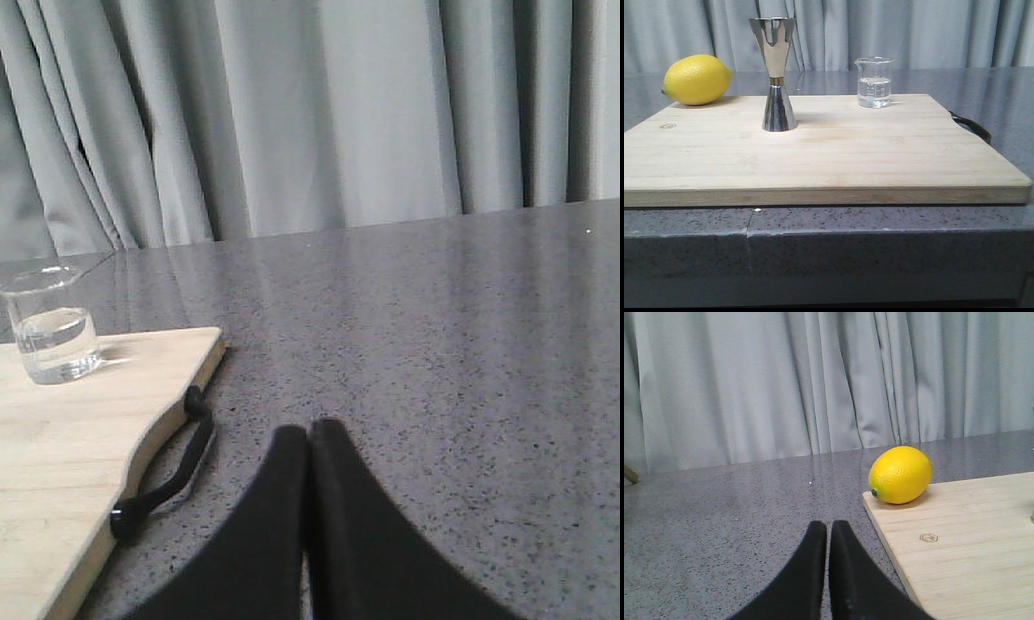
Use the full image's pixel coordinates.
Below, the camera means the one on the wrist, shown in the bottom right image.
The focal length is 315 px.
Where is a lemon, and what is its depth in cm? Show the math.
Location: (901, 475)
Opposite edges: (887, 502), (914, 447)
Size in pixels = sqrt((914 - 887)^2 + (502 - 447)^2) = 61 px
True size: about 7.6 cm
Distance = focal length * true size / size in pixels = 315 * 7.6 / 61 = 39.2 cm
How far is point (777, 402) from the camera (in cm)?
71.2
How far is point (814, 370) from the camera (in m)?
0.696
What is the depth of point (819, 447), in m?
0.752
